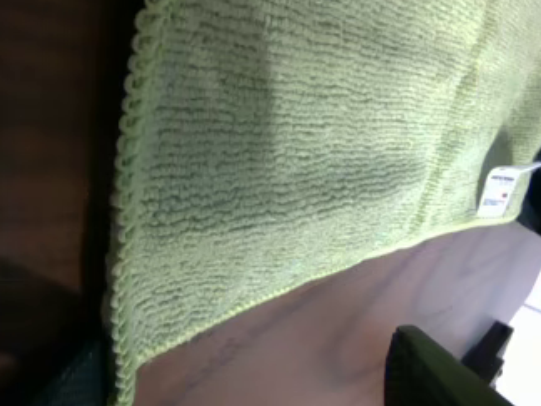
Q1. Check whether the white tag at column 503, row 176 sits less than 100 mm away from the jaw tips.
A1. nope

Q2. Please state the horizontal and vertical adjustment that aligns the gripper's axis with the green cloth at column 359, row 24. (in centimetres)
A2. right 2.8 cm, up 4.5 cm

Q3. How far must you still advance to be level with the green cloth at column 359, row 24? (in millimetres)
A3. 56 mm

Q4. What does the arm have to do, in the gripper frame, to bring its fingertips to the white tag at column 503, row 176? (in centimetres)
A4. right 13.5 cm, down 5.8 cm, forward 17.5 cm

